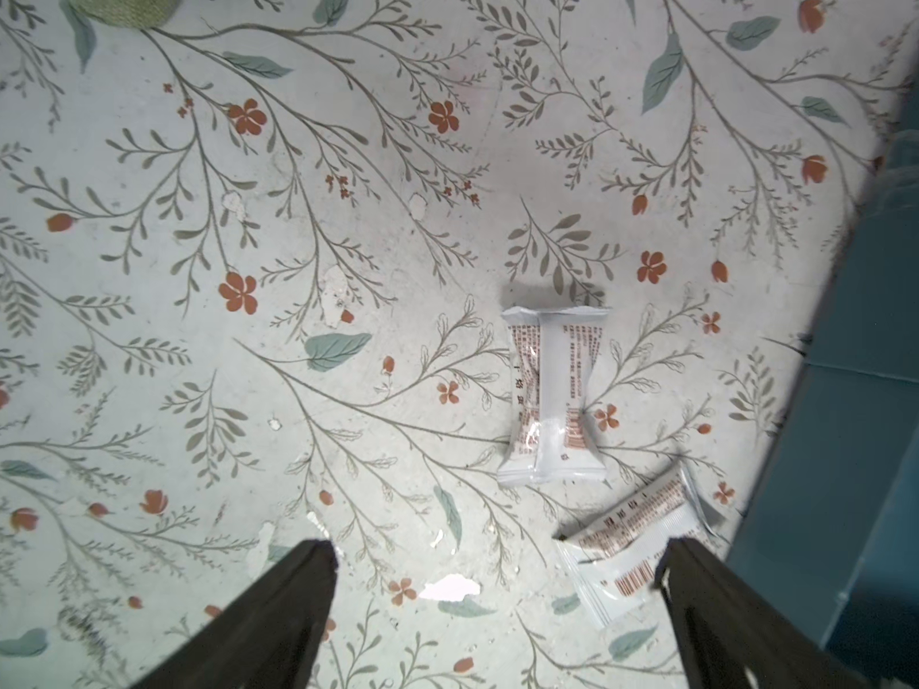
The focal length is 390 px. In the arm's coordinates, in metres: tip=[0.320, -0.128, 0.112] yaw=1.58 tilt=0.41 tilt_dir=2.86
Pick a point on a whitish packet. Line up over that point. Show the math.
Whitish packet: pixel (556, 336)
Spot straight below the gripper: (483, 427)
Offset right in the picture ≈ 0.035 m
Offset up in the picture ≈ 0.046 m
Picture right, in the arm's axes = (cos(yaw), sin(yaw)) = (cos(1.58), sin(1.58)) = (-0.009, 1.000)
Picture up, in the arm's axes = (-sin(yaw), cos(yaw)) = (-1.000, -0.009)
Move = offset right × picture right + offset up × picture up = 0.035 × (-0.009, 1.000) + 0.046 × (-1.000, -0.009) = (-0.046, 0.035) m
Goal = tip + move = (0.320, -0.128) + (-0.046, 0.035) = (0.274, -0.093) m
Length of the move = √((-0.046)² + 0.035²) = 0.058 m
Already lined up (within 0.02 m)? 0.058 ≥ 0.02, so no
